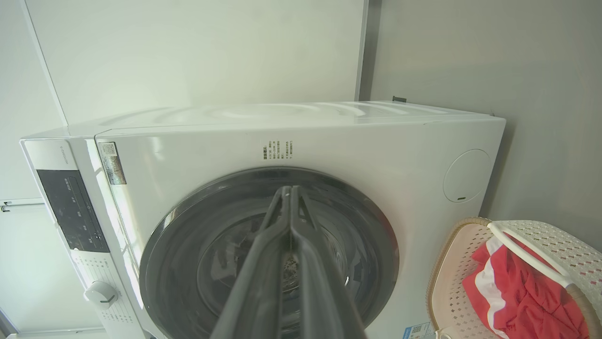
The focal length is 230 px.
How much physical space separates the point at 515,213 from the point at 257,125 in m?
0.507

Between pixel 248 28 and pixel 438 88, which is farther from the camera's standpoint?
pixel 248 28

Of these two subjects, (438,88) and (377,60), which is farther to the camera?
(377,60)

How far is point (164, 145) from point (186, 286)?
0.264m

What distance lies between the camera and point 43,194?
38.5cm

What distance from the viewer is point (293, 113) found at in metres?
0.527

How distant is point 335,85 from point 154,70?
0.671 metres

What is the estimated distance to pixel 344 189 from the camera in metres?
0.397

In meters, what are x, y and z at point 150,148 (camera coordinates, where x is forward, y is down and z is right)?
(0.349, -0.059, -0.230)

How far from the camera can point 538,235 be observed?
12.67 inches

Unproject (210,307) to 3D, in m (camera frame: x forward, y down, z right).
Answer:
(0.482, 0.252, -0.190)

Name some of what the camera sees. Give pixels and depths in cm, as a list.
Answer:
- basket (446, 282): 45.6 cm

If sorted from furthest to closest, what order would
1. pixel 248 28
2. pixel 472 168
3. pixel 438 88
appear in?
pixel 248 28, pixel 438 88, pixel 472 168

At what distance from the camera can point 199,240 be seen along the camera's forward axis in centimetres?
41.1

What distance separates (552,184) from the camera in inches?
14.48

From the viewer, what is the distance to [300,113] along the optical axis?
525mm

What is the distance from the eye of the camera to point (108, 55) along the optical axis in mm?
772

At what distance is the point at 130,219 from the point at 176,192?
0.312 feet
